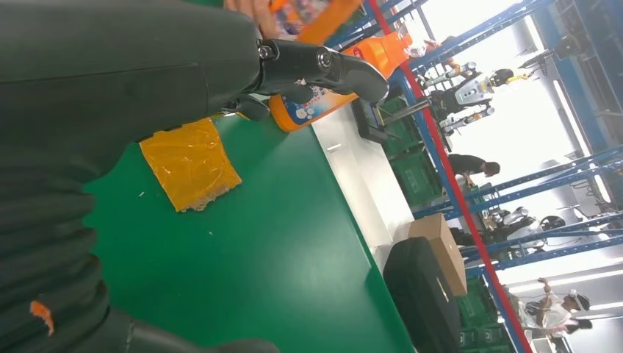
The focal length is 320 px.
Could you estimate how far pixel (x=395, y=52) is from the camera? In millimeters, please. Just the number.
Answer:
515
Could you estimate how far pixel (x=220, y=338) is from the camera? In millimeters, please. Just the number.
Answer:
356
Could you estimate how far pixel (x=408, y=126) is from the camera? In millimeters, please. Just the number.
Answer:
2240
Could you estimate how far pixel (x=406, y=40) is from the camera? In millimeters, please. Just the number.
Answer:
508
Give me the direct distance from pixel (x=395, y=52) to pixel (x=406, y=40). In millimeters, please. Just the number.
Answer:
24
